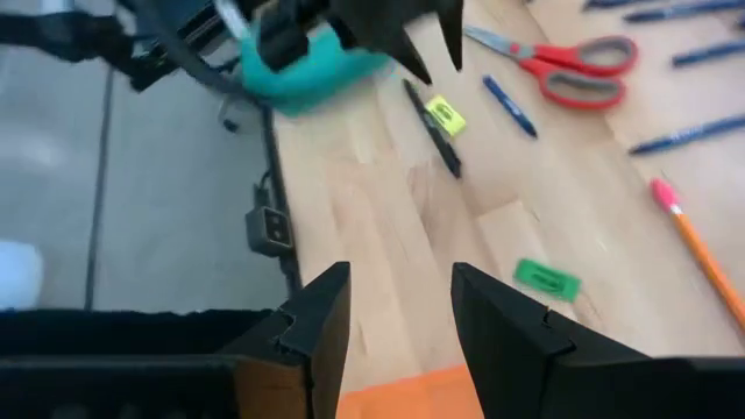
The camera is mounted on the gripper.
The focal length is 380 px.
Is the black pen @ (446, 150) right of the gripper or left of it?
Right.

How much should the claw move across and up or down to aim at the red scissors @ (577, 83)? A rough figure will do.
0.18 meters right, 0.05 meters up.

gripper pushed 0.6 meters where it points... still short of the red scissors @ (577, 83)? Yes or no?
No.

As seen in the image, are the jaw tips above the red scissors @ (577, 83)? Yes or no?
No.

